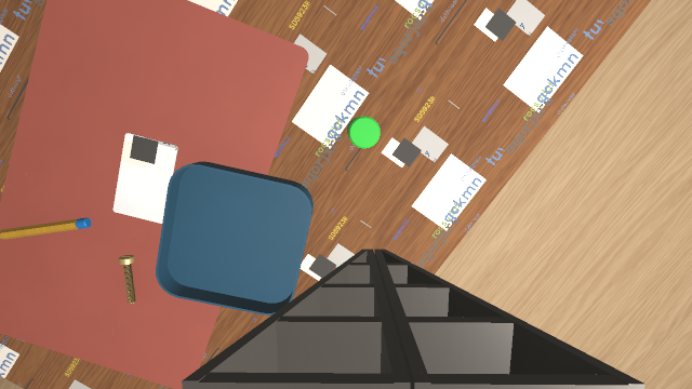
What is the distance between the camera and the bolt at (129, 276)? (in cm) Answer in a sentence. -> Looking through the camera, the bolt at (129, 276) is about 41.7 cm away.
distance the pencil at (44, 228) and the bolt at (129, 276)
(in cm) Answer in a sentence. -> A straight line from the pencil at (44, 228) to the bolt at (129, 276) would be 9.7 cm long.
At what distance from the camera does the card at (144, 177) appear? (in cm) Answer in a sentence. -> Measured from the camera, the card at (144, 177) is 40.7 cm away.
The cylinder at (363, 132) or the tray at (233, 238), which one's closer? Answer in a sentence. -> Between the tray at (233, 238) and the cylinder at (363, 132), the one closer to the camera is the cylinder.
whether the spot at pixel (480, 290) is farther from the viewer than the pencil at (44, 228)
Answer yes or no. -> yes
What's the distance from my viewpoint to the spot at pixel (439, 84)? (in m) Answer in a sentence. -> In camera coordinates, the spot at pixel (439, 84) has a depth of 0.397 m.
